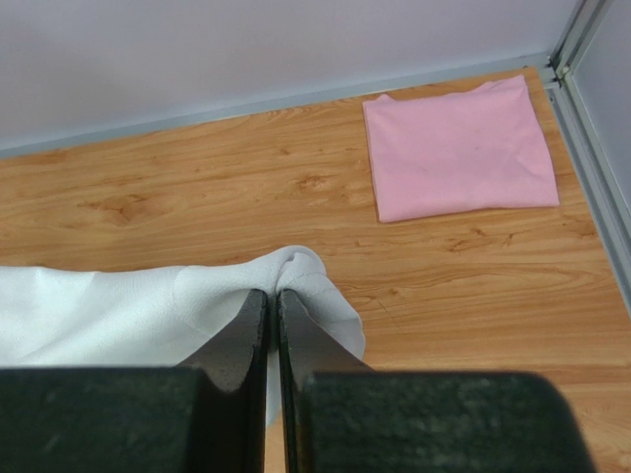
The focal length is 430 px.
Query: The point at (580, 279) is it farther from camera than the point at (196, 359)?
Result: Yes
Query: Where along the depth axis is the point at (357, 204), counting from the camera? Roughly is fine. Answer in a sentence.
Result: I'd estimate 627 mm.
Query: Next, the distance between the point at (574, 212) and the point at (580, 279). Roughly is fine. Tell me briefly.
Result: Estimated: 92 mm.
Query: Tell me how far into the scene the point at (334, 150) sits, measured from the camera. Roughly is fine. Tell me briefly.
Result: Roughly 669 mm from the viewpoint.
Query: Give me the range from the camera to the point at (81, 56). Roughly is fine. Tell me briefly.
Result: 604 mm.
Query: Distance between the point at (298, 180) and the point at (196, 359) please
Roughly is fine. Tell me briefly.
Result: Looks like 587 mm.
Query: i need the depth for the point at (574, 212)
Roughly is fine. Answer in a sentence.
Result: I'd estimate 582 mm.
